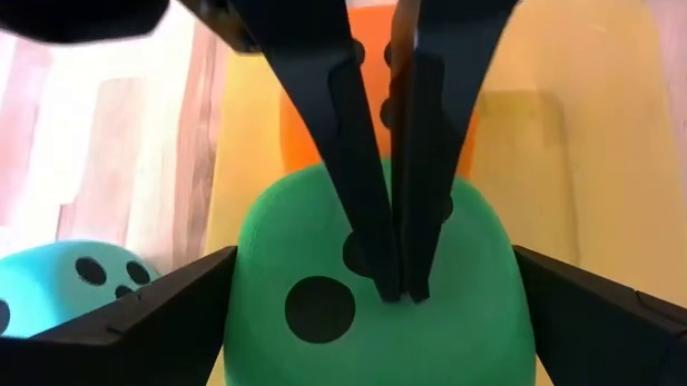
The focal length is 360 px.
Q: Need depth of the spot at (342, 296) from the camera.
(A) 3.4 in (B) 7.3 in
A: (A)
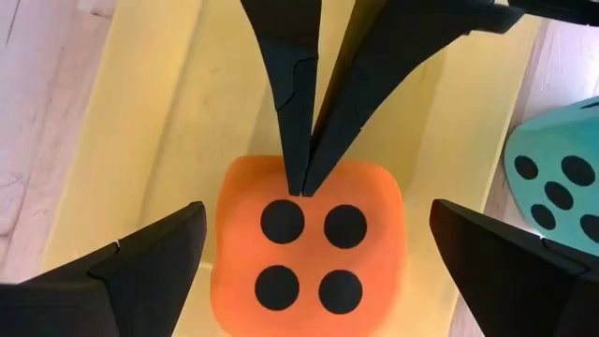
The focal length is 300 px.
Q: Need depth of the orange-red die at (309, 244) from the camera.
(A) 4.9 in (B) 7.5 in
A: (A)
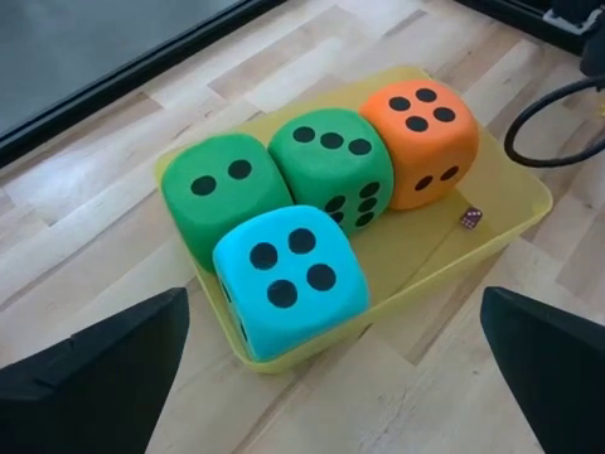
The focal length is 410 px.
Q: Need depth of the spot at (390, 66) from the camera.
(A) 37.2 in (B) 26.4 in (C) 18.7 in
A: (C)
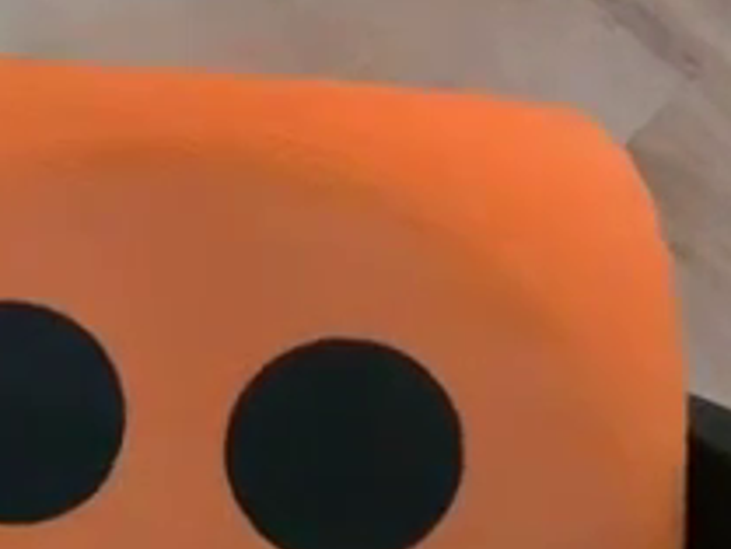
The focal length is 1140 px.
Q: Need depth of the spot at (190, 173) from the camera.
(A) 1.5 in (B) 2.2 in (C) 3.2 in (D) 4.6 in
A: (C)
